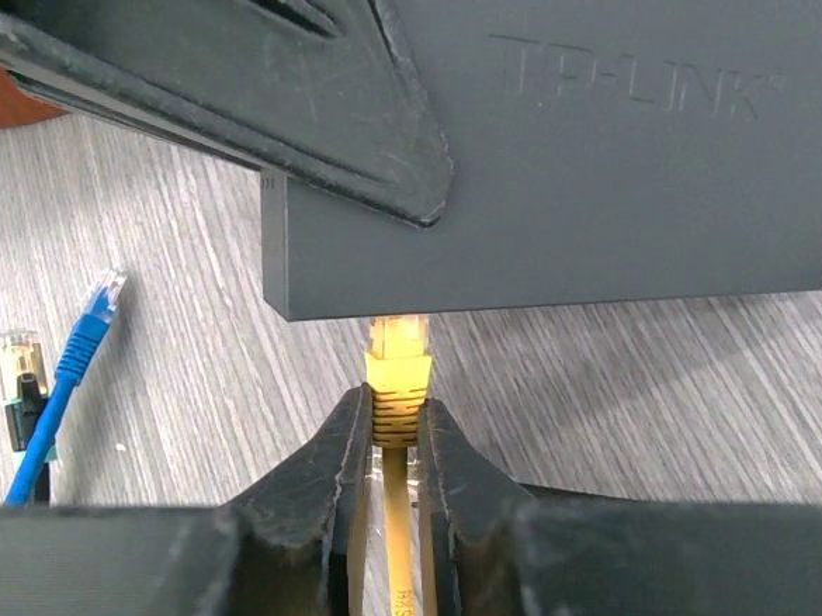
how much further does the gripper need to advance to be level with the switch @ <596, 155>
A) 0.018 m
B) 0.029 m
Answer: B
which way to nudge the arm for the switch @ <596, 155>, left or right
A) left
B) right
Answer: B
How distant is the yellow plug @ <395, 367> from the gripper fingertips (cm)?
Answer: 1.5 cm
